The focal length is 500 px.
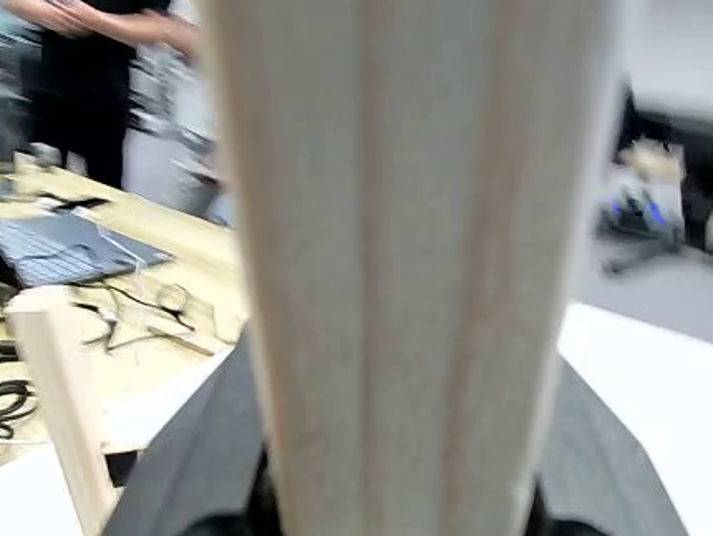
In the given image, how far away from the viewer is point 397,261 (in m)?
0.043

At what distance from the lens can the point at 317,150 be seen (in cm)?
3.9

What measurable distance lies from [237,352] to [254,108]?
0.141ft

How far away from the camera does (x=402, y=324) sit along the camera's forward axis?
4.5cm

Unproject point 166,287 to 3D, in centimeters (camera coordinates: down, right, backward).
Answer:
(3.5, -32.0, -88.3)

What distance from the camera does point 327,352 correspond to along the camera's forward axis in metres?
0.047

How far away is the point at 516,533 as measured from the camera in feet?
0.181

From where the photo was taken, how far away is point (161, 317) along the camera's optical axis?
77.7cm

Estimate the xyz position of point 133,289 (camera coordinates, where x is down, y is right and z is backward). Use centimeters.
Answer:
(3.6, -36.3, -85.8)

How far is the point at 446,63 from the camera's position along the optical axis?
36 millimetres

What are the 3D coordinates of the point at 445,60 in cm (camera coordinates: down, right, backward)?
(-1.5, 0.6, -3.6)

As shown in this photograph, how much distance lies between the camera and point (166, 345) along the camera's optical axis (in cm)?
70.9

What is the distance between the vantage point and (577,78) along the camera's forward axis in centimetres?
3.6

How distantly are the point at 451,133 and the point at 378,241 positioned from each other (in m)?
0.010

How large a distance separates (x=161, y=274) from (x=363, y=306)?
948 millimetres

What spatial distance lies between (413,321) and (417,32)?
2.3 centimetres
